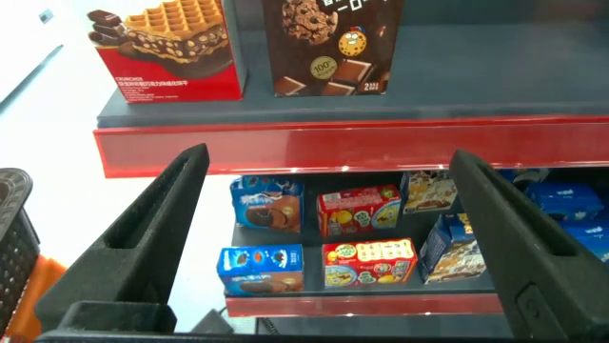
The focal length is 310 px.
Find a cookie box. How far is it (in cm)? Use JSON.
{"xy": [379, 261], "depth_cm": 49.2}
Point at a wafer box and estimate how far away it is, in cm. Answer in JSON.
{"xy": [166, 42], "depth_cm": 21.5}
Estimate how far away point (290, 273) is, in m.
0.486
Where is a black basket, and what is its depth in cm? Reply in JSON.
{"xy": [20, 241], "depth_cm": 28.6}
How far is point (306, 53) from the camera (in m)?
0.224
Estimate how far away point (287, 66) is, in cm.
23.3
